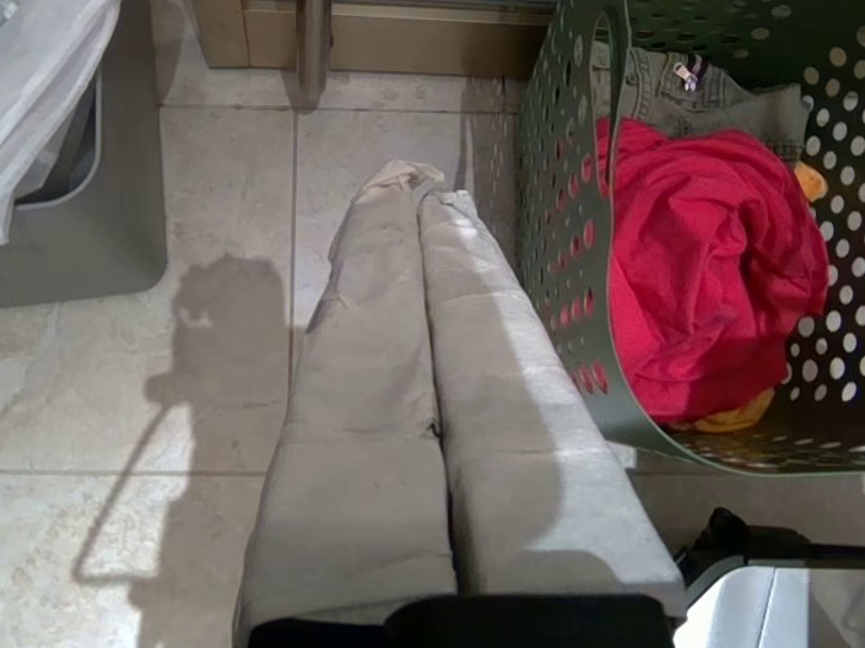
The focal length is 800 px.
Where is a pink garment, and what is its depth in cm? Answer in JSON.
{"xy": [719, 248], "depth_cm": 55.8}
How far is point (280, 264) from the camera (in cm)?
76.3
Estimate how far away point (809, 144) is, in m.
0.67
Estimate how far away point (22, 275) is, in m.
0.59
